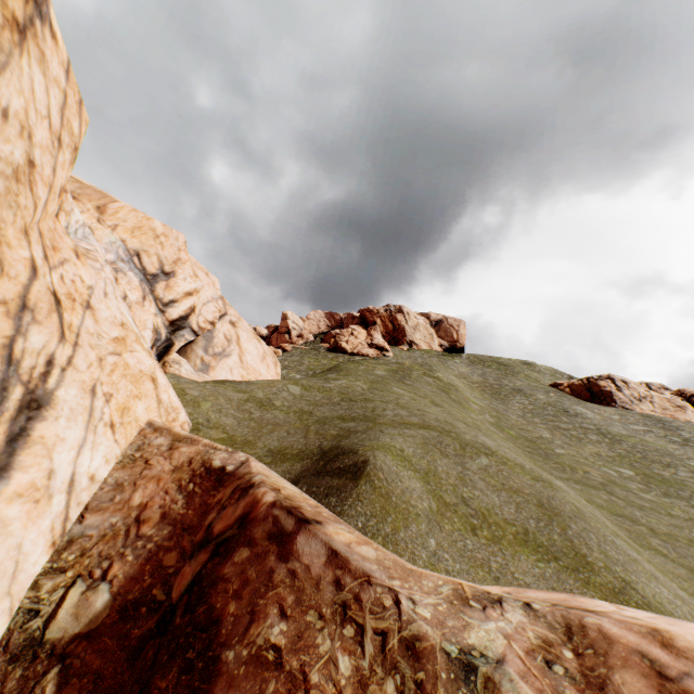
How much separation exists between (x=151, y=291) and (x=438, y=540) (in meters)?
14.2

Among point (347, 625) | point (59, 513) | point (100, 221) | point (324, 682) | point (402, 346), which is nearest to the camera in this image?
point (324, 682)

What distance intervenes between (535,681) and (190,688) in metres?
3.38

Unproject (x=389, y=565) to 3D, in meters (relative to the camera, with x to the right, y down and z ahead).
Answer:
(0.55, 2.78, 4.42)

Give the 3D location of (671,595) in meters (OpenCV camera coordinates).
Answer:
(6.59, 5.05, 7.04)

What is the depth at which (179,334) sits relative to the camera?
51.8 ft

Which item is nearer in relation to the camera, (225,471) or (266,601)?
(266,601)

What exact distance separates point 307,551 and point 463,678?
6.53 feet

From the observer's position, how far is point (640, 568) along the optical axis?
7.53 meters

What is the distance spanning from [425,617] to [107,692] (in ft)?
12.1

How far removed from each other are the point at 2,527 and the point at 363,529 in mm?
5452

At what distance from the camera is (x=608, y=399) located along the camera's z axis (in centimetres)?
4791

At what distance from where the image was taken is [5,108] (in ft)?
14.1

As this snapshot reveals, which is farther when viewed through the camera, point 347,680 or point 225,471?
point 225,471

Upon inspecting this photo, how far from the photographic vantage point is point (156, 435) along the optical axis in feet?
28.7

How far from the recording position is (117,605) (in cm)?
486

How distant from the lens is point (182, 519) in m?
6.25

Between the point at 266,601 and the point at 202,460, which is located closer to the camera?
the point at 266,601

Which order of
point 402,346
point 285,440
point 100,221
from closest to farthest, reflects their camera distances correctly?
point 285,440
point 100,221
point 402,346

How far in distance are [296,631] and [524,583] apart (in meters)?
4.69

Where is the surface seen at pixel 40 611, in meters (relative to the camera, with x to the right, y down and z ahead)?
(-4.28, 3.69, 4.85)

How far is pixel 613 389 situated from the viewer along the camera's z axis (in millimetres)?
49312

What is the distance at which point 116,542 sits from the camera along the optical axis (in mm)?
5867
